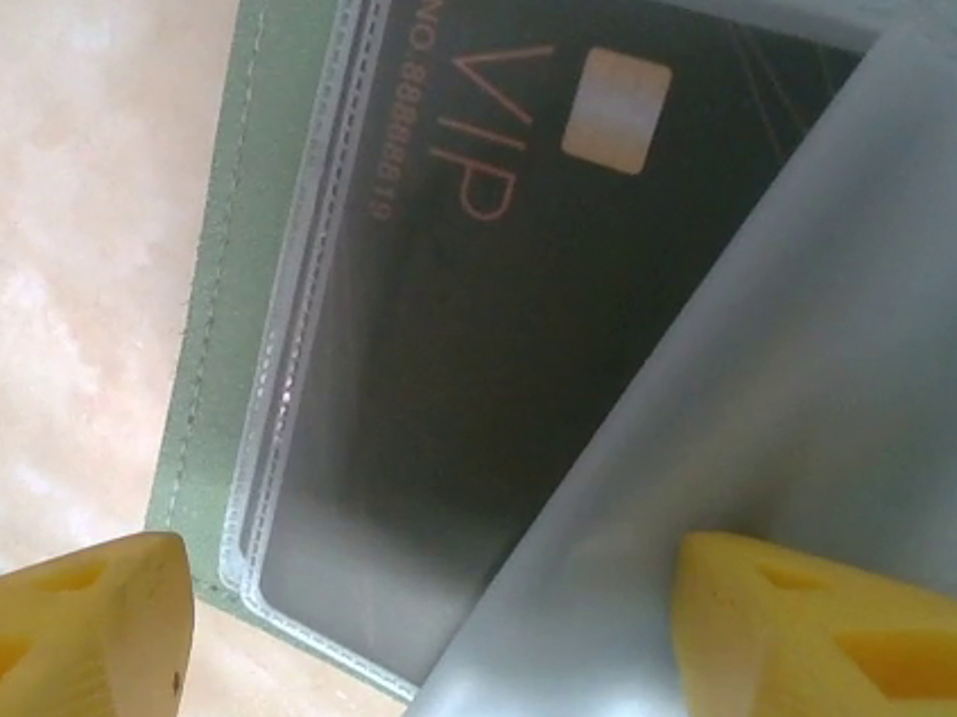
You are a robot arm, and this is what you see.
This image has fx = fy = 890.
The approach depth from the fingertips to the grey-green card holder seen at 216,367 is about 3.0 cm.
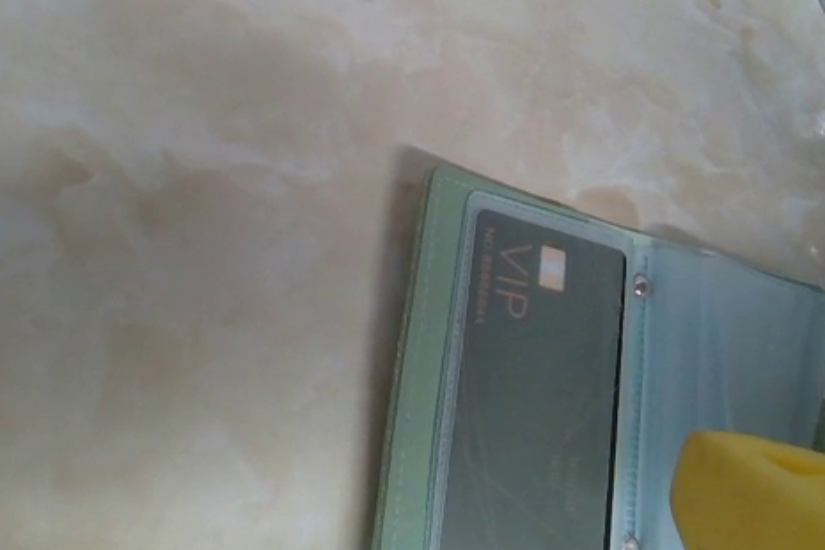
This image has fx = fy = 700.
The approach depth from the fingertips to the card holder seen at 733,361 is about 9.9 cm.
